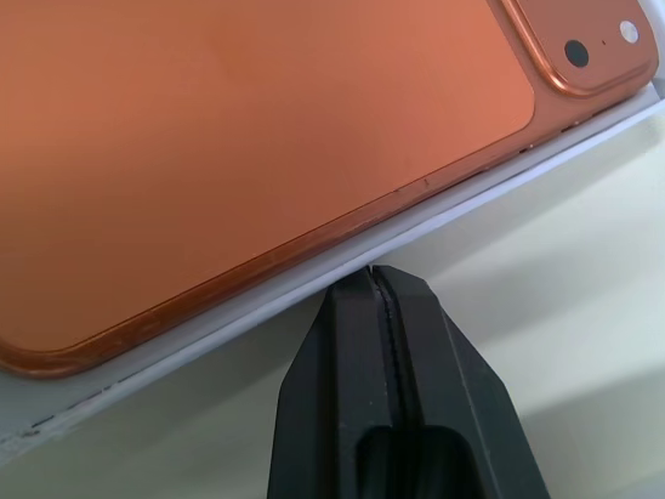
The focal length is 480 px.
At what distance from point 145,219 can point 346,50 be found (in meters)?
0.046

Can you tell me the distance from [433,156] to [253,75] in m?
0.035

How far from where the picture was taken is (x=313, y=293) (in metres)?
0.087

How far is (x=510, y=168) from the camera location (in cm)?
9.4

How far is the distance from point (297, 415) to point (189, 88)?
5.8 centimetres

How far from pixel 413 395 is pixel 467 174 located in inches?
1.77

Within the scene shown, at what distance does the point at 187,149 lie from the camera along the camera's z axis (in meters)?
0.081

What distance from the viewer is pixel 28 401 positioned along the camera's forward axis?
6.8cm

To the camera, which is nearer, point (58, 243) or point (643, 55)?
point (58, 243)

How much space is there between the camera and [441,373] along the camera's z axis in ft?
0.210

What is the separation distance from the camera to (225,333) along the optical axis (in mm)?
79

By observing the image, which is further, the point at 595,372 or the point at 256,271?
the point at 595,372

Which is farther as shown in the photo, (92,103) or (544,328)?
(544,328)

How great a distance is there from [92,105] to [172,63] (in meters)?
0.015

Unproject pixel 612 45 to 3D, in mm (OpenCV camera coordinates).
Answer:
(61, -44, 103)

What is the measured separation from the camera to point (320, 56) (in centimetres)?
8.5

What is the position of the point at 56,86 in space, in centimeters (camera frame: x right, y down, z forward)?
(-4.5, -2.7, 7.8)

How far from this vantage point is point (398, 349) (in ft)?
0.224

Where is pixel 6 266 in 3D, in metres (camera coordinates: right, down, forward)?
(-0.049, 0.003, 0.071)

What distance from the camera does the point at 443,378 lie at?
63 mm
